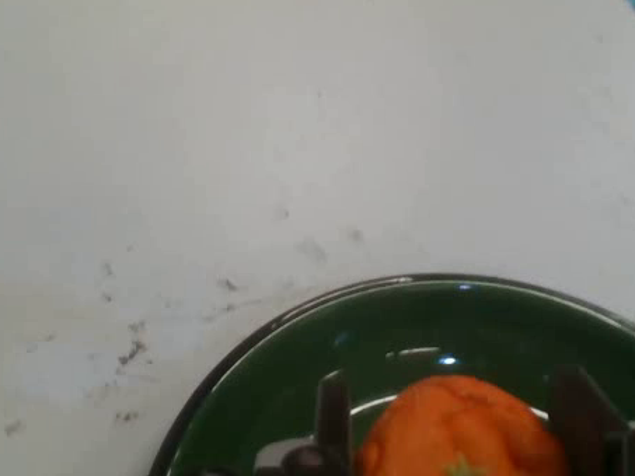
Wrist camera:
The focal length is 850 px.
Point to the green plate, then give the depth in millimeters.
(269, 387), 296 millimetres

